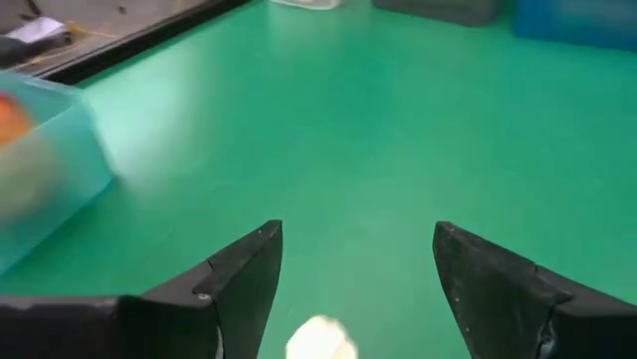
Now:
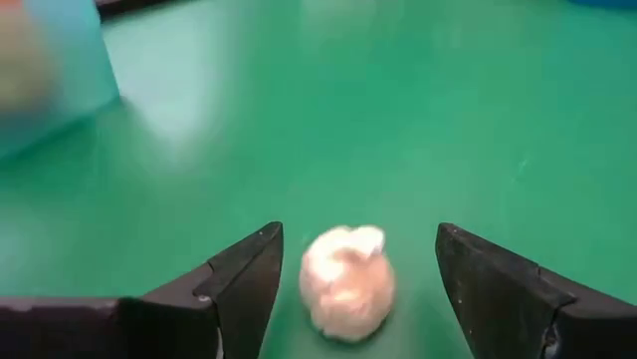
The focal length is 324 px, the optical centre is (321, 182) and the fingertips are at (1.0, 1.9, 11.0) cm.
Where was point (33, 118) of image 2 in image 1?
[45, 216]
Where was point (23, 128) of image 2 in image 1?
[37, 227]
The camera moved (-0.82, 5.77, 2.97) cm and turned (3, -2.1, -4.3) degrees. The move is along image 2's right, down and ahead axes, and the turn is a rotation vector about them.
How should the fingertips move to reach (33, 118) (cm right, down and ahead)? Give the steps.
Same point in image 1: (45, 216)
Lens distortion: small
Corrected for the turn = (45, 216) rotated by (-3, 2.1, 4.3) degrees = (61, 212)
Parallax in y = 212 − 118 = 94 px
Pixels from centre = 212 − 182 = 30 px
Depth = (focal length × move down − pixels from centre × move ahead) / parallax = (324 × 5.77 − 30 × 2.97) / 94 = (1869.48 − 89.1) / 94 = 1780.38 / 94 = 18.9 cm
Right of the camera ≈ -17.0 cm
Down from the camera ≈ -3.8 cm
From the fingertips = (right, down, depth) − fingertips = (-17.0, -3.8, 18.9) − (1.0, 1.9, 11.0) = (-18.0, -5.7, 7.9) cm
Is that point where the fingertips would close? no
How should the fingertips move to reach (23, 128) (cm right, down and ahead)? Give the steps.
Same point in image 1: (37, 227)
Lens distortion: small
Corrected for the turn = (37, 227) rotated by (-3, 2.1, 4.3) degrees = (52, 222)
Parallax in y = 222 − 128 = 94 px
Pixels from centre = 222 − 182 = 40 px
Depth = (focal length × move down − pixels from centre × move ahead) / parallax = (324 × 5.77 − 40 × 2.97) / 94 = (1869.48 − 118.8) / 94 = 1750.68 / 94 = 18.6 cm
Right of the camera ≈ -17.3 cm
Down from the camera ≈ -3.2 cm
From the fingertips = (right, down, depth) − fingertips = (-17.3, -3.2, 18.6) − (1.0, 1.9, 11.0) = (-18.3, -5.1, 7.6) cm
Is that point where the fingertips would close? no
